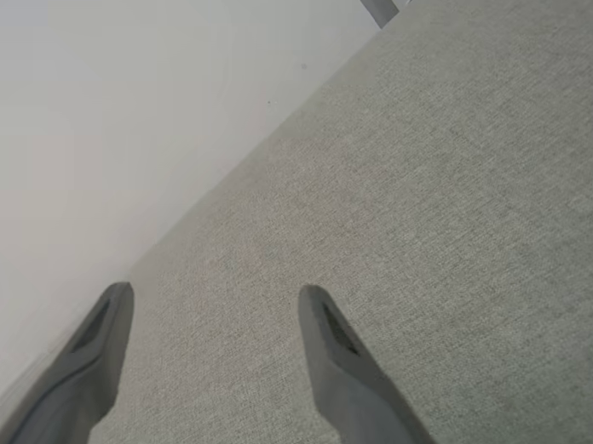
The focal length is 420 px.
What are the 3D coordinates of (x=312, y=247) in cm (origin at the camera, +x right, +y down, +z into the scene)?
(0.8, 1.5, 24.7)

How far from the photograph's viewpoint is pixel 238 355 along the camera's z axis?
23.3cm

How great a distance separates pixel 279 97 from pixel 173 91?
150mm

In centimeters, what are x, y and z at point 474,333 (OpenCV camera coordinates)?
(6.4, 4.1, 16.9)

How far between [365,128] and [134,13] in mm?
364

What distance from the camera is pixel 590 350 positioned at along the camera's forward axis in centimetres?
14.6

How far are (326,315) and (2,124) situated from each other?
1.928 ft

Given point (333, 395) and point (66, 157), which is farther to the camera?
point (66, 157)

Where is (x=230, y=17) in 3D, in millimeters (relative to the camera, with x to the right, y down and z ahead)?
(-83, -258, 519)

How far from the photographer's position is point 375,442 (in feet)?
0.23

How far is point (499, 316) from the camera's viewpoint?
16.8cm

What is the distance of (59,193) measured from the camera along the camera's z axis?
0.57m

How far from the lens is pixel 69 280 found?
2.174ft

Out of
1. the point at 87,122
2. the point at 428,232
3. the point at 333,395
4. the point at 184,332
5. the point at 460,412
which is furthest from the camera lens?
the point at 87,122

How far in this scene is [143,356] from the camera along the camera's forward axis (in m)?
0.29

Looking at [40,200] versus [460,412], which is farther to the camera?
[40,200]

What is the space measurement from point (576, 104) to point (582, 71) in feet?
0.07

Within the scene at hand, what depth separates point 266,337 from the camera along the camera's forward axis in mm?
228

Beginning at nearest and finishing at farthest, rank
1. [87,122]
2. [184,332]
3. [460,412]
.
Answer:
[460,412] < [184,332] < [87,122]

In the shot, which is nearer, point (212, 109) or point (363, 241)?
point (363, 241)

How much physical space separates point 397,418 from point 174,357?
228 millimetres

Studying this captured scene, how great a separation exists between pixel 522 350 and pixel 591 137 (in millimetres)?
92

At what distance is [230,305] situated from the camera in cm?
26.3
